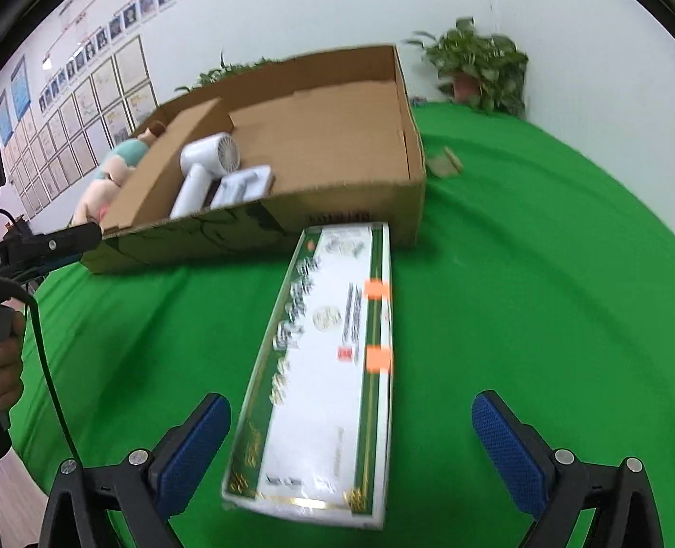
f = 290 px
Input: Which one is more distant from the lens: the spot at pixel <269, 211> or the spot at pixel <377, 507>? Reply in plain English.
Output: I think the spot at pixel <269, 211>.
Input: Report the depth value at the spot at pixel <504, 126>. Reply in plain English.
Output: Estimated at 0.606 m.
Input: What's the z-distance of the spot at pixel <301, 382> from the camera? Reply in plain English.
Output: Close to 0.117 m.
